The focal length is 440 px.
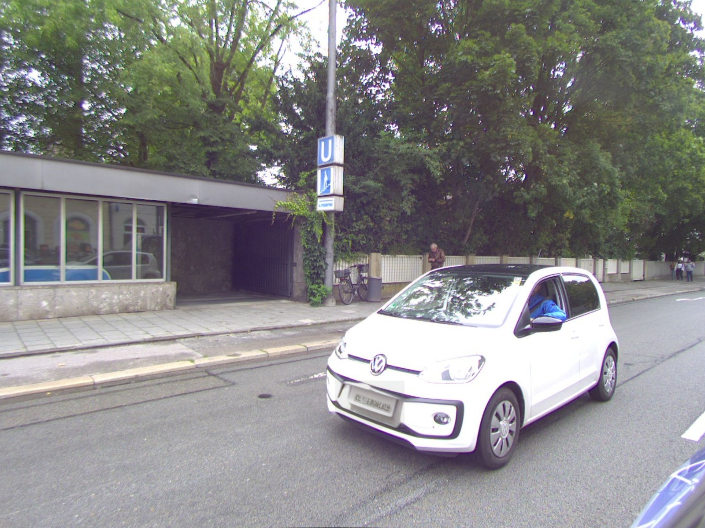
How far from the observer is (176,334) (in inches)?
295

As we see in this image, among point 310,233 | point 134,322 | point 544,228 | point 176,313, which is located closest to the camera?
point 134,322

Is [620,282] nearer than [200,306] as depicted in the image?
No

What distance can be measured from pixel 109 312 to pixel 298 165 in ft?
21.6

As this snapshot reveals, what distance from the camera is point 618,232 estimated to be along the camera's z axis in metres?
29.9

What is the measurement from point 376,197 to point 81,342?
905 centimetres

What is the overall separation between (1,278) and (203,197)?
415cm

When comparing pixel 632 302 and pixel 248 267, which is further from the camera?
pixel 632 302

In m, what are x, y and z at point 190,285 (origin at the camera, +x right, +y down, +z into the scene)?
(-5.41, 0.69, 14.34)

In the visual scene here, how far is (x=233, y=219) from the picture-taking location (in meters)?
15.2

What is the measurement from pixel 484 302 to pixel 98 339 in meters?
5.97

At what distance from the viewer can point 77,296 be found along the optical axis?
28.5ft

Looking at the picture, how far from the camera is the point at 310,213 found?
11.9 meters

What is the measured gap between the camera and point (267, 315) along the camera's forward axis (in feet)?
33.1

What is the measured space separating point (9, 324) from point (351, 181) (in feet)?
28.2

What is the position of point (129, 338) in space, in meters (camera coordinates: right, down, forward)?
(-3.71, 1.18, 7.11)

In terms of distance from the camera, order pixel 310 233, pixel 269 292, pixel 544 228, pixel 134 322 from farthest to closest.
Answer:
pixel 544 228
pixel 269 292
pixel 310 233
pixel 134 322

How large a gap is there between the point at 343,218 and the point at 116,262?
22.5ft

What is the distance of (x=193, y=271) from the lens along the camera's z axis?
14393mm

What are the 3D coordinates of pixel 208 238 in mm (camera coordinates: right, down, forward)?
(-4928, -832, 14702)

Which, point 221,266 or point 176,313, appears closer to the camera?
point 176,313

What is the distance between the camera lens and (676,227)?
39907mm

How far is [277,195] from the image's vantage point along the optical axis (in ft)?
37.0
